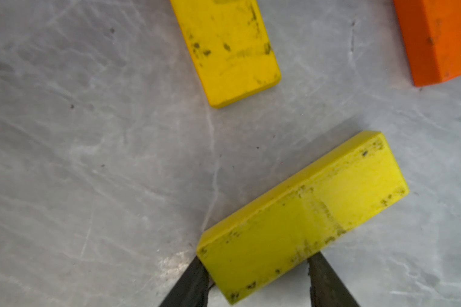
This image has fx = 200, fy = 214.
Relative to where the hand is now, is the orange block at 444,2 left or right? Use a full sentence.
Answer: The orange block at 444,2 lies to the gripper's right.
Relative to where the hand is now, is the yellow block at 329,198 left or right? Use a full sentence.
Answer: The yellow block at 329,198 lies to the gripper's right.
Robot, how far forward along the tool axis is the orange block at 444,2 from your fingertips? Roughly is fine. Use a full sentence.
Answer: Depth-wise, along the approach, the orange block at 444,2 lies in front of the fingers by 33mm.
In the wrist camera's image, what's the vertical gap between the orange block at 444,2 and the gripper's pointing direction? Roughly is fine. Use a full sentence.
Answer: To bring the jaws onto the orange block at 444,2 vertically in the wrist view, the gripper should travel 99mm up.
